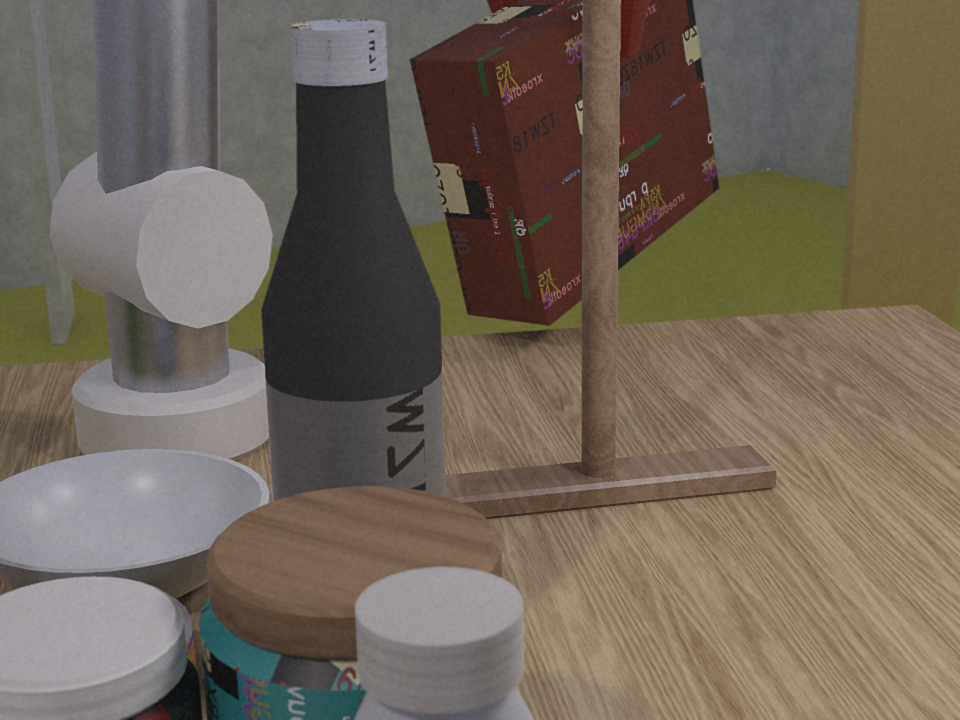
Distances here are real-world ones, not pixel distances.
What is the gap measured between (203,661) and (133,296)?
0.35 meters

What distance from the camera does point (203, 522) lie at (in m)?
0.67

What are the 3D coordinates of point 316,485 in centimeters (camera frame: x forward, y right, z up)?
(51.6, -5.4, -4.1)

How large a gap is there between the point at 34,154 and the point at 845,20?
8.448 feet

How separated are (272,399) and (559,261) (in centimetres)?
39.7

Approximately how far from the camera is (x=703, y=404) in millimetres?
827

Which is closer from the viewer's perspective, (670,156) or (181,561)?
(181,561)

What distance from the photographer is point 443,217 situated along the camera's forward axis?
4596mm

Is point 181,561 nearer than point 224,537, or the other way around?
point 224,537

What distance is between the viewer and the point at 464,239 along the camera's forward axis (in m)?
0.90

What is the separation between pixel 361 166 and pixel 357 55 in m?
0.04

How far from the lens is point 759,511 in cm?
69.6

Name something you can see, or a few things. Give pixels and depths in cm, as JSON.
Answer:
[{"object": "jar", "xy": [312, 591], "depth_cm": 38.7}]

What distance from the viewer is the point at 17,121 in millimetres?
3875

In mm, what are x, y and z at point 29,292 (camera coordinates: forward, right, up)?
(3948, -1135, 170)

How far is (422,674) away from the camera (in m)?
0.27

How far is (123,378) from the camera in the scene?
0.76m

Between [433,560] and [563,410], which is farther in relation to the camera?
[563,410]
